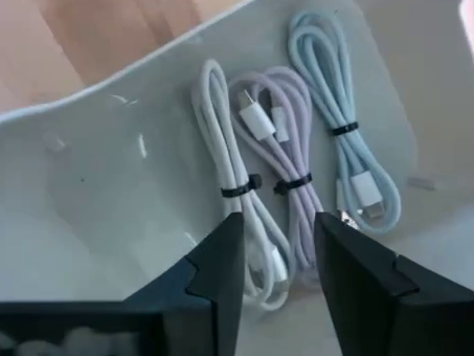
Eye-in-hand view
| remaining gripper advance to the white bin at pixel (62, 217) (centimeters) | 1.7 |
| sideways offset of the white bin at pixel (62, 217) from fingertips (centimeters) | left 8.3 |
